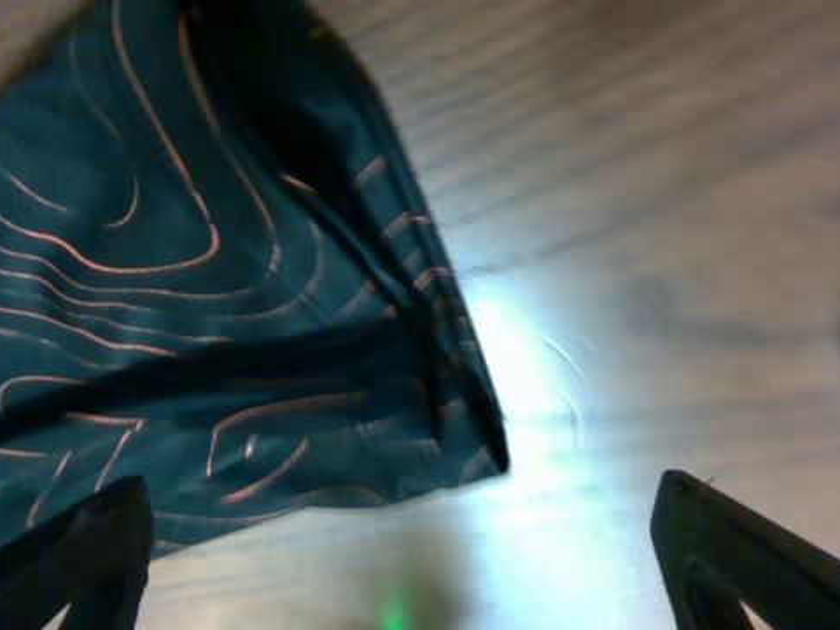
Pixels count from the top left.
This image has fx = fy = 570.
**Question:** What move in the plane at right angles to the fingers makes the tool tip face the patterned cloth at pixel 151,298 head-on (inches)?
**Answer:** left: 2.6, then up: 0.4

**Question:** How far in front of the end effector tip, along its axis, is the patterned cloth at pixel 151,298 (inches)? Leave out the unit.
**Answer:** 2.7

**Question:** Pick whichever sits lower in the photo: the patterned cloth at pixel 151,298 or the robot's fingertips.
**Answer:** the robot's fingertips

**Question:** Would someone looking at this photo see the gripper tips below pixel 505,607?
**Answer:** no

